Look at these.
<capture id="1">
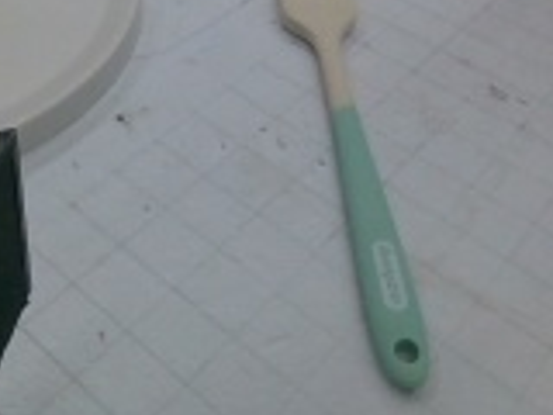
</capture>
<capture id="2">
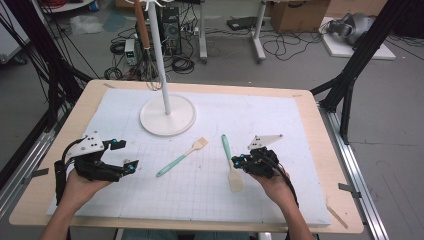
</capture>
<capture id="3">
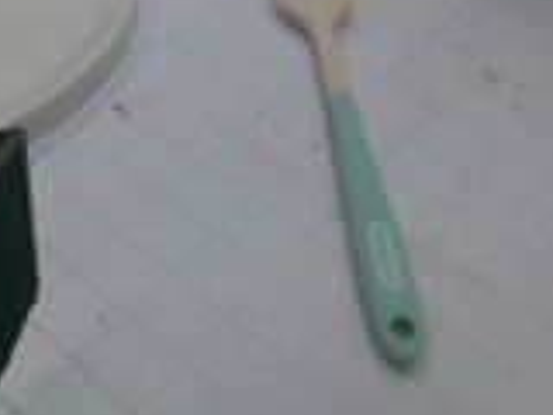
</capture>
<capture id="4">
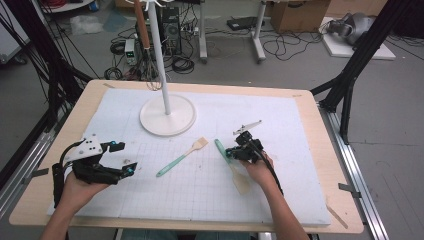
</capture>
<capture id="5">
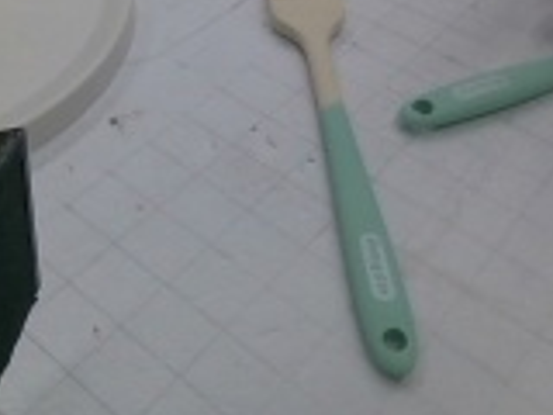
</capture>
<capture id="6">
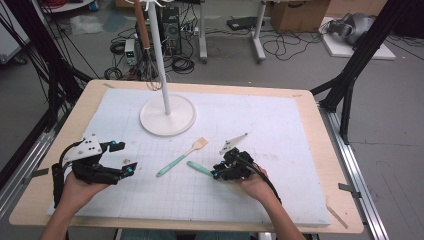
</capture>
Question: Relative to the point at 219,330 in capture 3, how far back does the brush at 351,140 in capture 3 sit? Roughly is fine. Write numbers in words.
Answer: four centimetres

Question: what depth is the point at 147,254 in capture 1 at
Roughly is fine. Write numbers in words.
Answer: twenty-three centimetres

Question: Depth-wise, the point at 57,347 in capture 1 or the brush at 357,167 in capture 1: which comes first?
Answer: the point at 57,347 in capture 1

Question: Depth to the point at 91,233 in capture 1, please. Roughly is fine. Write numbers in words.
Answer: twenty-four centimetres

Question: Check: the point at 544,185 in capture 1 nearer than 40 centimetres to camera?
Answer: yes

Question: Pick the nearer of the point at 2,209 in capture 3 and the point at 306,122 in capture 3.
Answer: the point at 2,209 in capture 3

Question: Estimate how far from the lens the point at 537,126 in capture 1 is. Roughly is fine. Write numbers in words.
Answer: twenty-nine centimetres

